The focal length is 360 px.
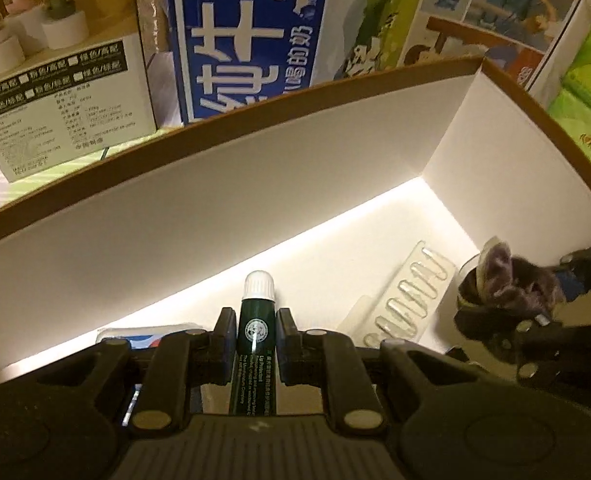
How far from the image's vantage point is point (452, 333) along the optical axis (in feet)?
0.70

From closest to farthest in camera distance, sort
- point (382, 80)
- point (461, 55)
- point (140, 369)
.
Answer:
point (140, 369)
point (382, 80)
point (461, 55)

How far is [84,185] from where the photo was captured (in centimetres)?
10.1

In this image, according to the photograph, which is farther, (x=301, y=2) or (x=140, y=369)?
(x=301, y=2)

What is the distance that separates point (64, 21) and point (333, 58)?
171mm

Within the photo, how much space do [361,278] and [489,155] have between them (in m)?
0.12

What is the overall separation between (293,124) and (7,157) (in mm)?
217

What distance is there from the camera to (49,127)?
0.655 feet

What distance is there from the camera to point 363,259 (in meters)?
0.23

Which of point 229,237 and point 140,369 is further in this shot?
point 229,237

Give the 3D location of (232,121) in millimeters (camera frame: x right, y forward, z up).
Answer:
(-21, 119, 41)

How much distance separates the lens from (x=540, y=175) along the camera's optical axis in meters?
0.18

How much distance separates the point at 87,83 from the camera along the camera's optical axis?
0.620ft

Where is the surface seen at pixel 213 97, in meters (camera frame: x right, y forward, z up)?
(-0.057, 0.239, 0.102)

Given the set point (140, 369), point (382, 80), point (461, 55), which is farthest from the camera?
point (461, 55)

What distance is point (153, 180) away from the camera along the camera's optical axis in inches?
4.64

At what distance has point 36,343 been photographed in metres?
0.16

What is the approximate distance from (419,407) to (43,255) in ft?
0.43

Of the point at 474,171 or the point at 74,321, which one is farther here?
the point at 474,171

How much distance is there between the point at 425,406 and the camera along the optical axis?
0.06 m

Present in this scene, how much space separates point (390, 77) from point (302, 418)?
0.14 metres

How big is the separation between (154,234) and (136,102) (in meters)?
0.14

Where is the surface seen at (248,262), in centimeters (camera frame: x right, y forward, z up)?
(-2.8, 22.0, -1.3)
